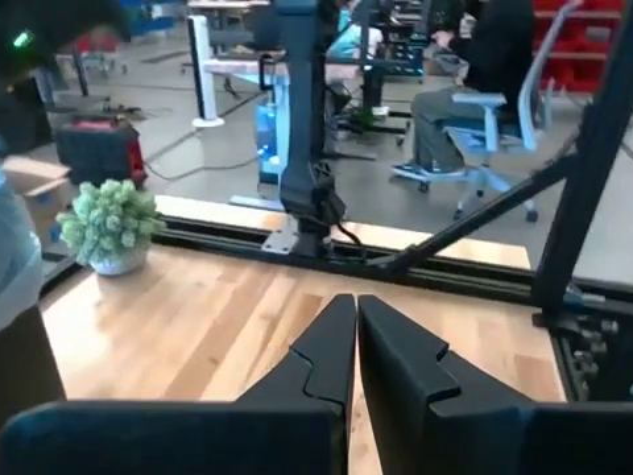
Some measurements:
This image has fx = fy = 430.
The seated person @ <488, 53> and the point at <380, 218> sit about 959 millimeters from each other.
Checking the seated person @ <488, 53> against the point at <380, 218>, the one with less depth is the seated person @ <488, 53>.
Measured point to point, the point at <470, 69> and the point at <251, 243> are 1748 millimeters apart.
